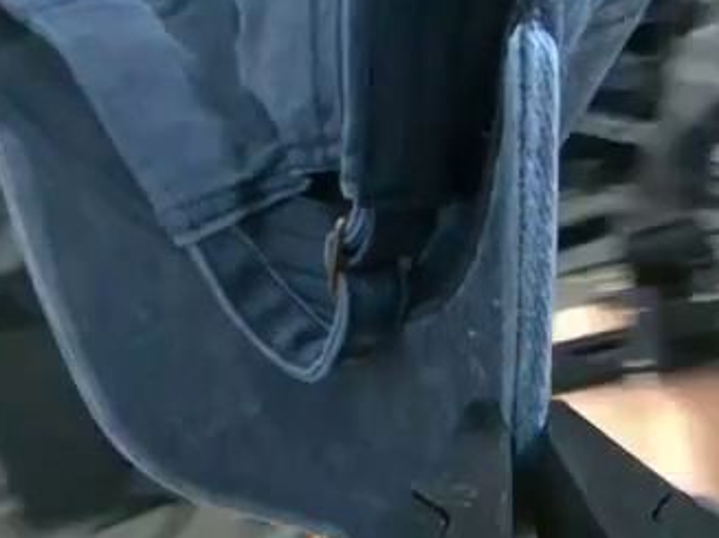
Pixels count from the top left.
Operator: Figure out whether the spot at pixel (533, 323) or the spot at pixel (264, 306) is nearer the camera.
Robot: the spot at pixel (533, 323)
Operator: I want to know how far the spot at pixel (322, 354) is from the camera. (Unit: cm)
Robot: 16.3 cm
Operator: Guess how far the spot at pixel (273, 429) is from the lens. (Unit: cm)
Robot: 17.1 cm
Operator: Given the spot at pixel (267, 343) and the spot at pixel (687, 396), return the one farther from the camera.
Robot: the spot at pixel (687, 396)
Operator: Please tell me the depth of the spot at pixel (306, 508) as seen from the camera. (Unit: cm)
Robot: 16.7 cm
